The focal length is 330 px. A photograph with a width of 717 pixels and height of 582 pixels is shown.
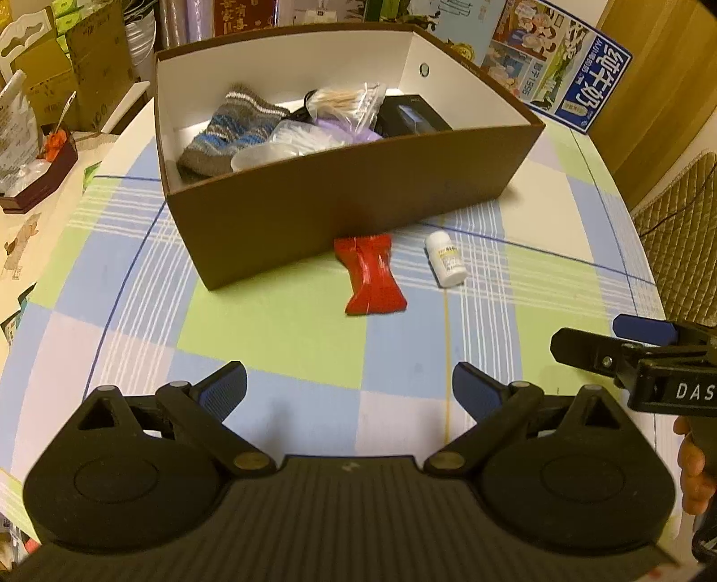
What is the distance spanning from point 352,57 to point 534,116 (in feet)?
0.81

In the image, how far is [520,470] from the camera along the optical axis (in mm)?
52

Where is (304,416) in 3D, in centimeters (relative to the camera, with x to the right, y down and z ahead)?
(-3.3, 9.5, 22.6)

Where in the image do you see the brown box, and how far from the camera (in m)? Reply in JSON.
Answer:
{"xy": [340, 211], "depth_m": 0.251}

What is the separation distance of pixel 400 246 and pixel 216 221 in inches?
6.97

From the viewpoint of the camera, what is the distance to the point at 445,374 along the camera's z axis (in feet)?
0.84

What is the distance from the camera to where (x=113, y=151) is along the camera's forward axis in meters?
0.33

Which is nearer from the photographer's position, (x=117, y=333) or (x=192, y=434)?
(x=192, y=434)

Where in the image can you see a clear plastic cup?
(264, 155)

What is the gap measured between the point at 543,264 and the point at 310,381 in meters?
0.28

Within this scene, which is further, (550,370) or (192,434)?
(550,370)

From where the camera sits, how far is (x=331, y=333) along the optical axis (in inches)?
10.30

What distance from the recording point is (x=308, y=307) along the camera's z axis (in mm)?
270

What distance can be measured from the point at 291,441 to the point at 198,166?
0.26m

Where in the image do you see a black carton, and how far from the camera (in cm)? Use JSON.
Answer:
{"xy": [412, 117], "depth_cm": 34.5}

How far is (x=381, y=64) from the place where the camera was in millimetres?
399

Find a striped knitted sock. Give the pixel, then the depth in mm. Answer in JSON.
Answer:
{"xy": [233, 130], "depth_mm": 325}

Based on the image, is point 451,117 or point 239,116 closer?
point 239,116

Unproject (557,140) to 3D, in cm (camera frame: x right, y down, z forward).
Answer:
(37.6, -26.1, 47.9)

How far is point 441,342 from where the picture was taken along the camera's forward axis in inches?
10.66

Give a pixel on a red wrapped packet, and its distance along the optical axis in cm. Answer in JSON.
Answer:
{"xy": [370, 276], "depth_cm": 26.1}

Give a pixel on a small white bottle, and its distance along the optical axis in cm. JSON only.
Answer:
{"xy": [444, 261], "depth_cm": 28.5}

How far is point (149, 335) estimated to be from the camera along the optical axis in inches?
9.24
